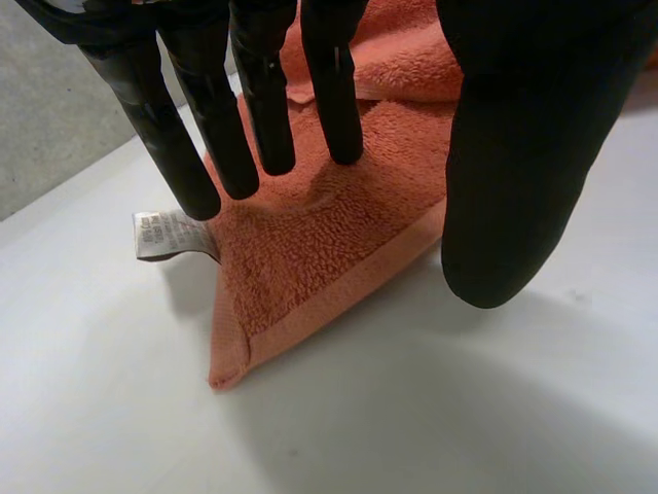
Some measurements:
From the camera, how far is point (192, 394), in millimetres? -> About 191 mm from the camera.
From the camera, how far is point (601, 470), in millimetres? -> About 124 mm from the camera.
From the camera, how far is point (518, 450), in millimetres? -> About 134 mm from the camera.
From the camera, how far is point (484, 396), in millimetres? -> About 149 mm from the camera.
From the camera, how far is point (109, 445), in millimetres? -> About 187 mm from the camera.
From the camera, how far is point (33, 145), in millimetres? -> About 504 mm from the camera.
